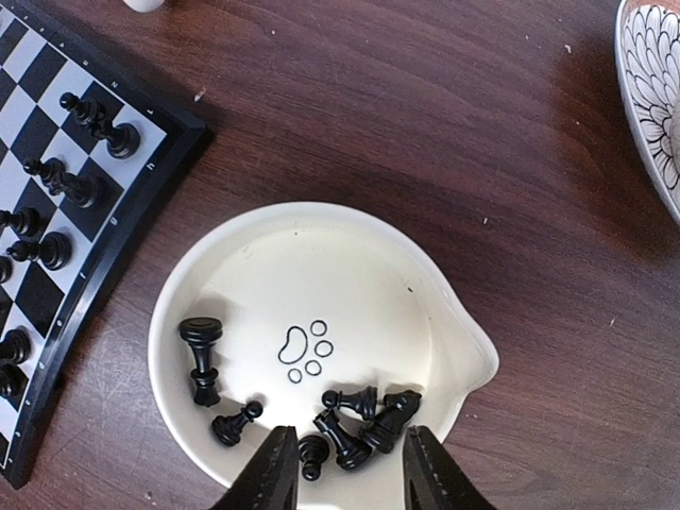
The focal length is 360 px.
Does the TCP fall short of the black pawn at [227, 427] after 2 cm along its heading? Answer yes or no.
Yes
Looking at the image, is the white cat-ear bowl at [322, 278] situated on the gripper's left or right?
Left
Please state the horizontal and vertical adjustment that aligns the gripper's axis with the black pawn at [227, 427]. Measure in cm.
5.5 cm left, 4.3 cm down
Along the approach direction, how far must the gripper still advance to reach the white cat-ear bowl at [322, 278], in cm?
7.5 cm
